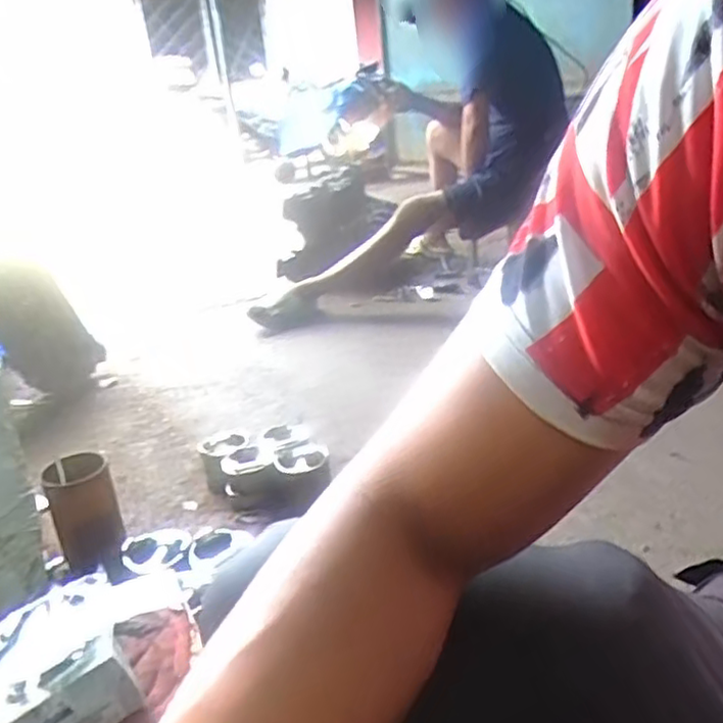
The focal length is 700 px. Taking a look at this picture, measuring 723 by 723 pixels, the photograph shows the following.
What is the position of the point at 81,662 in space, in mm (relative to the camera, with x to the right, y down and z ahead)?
(-234, 251, 582)

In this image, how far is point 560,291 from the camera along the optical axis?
26.5cm

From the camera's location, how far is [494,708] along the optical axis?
0.381m

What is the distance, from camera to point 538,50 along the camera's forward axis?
6.739ft

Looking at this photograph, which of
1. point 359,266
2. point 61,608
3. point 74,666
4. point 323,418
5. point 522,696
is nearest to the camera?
point 522,696

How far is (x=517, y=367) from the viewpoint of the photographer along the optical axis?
0.269m

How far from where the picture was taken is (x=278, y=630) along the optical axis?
0.274 metres

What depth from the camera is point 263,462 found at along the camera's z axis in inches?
47.41

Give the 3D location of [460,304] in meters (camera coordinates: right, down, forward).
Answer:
(0.294, -0.169, 2.079)

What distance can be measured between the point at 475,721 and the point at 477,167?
1.796m

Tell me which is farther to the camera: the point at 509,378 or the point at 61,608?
the point at 61,608

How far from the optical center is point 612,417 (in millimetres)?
262

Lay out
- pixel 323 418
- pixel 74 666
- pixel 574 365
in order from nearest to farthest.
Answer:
1. pixel 574 365
2. pixel 74 666
3. pixel 323 418

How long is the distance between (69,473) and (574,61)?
2.104 meters

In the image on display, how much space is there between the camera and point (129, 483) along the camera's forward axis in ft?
4.507

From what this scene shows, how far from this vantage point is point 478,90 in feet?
6.230

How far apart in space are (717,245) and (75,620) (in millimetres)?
617

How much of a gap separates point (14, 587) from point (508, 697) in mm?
843

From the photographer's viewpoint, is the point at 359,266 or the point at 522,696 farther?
the point at 359,266

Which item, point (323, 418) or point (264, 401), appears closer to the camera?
point (323, 418)

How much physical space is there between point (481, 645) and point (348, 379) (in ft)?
4.414

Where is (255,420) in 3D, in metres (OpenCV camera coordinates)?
(-0.234, 0.130, 1.546)

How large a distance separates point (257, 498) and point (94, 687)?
0.608 meters
